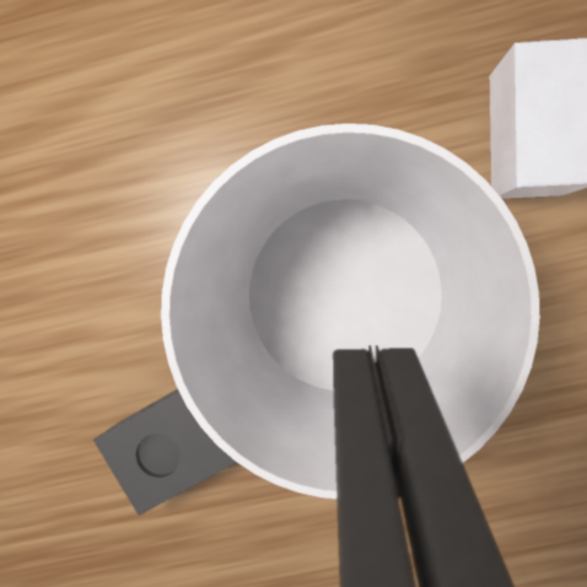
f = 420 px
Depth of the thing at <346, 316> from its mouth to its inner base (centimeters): 11
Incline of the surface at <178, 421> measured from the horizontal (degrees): 0
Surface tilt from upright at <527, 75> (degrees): 90
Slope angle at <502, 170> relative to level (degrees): 90
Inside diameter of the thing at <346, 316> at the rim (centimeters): 13
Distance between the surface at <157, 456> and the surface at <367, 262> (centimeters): 17
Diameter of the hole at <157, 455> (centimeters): 3
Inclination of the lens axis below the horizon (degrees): 83
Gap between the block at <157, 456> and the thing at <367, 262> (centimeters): 3
